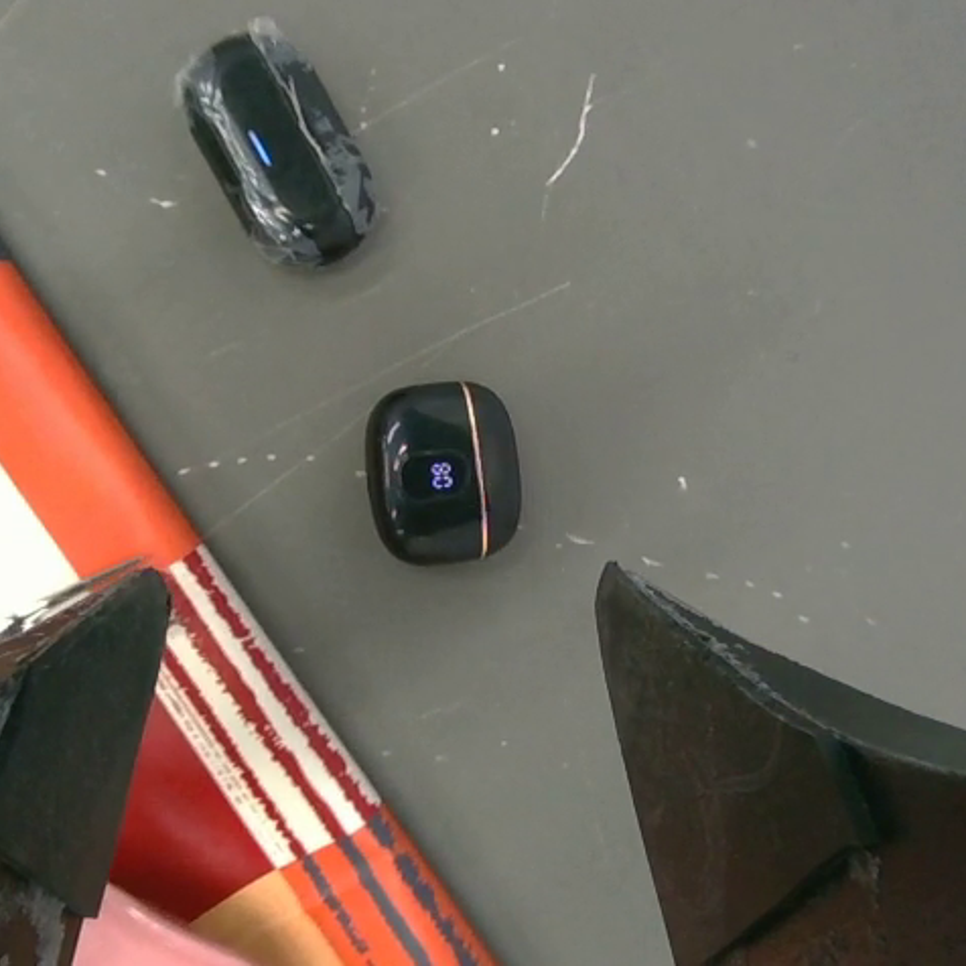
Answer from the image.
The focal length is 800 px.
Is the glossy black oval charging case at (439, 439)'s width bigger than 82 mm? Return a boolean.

False

